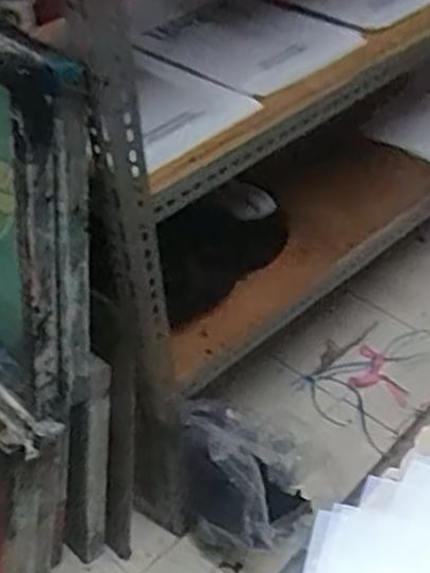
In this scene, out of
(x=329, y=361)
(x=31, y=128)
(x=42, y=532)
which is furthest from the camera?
(x=329, y=361)

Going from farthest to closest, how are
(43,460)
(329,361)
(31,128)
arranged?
(329,361), (43,460), (31,128)

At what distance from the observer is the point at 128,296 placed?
1.099 meters

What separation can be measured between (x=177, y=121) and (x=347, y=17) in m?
0.338

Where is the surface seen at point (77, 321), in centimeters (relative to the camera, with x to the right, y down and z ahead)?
(-18.3, 4.7, 105.2)

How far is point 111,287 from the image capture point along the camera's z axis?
1.104 meters

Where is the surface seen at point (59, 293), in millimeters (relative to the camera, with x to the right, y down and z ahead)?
(-200, 11, 1024)

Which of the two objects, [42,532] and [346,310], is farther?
[346,310]

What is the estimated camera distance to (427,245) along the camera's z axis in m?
2.013

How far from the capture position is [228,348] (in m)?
1.296

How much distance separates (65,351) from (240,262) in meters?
0.387

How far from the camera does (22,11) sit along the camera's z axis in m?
0.884

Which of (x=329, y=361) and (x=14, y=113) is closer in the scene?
(x=14, y=113)

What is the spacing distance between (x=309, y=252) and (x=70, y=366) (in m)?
0.491

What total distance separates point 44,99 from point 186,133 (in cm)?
31.7

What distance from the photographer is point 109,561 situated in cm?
141.3

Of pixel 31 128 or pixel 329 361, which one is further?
pixel 329 361

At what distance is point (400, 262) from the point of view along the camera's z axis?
1955 mm

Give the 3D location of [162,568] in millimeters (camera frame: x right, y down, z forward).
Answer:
(-96, 512, 1397)

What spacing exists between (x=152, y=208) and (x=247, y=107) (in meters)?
0.206

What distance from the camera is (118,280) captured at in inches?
42.63

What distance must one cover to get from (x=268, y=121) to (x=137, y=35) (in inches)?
10.59

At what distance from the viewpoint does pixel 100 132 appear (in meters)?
0.940
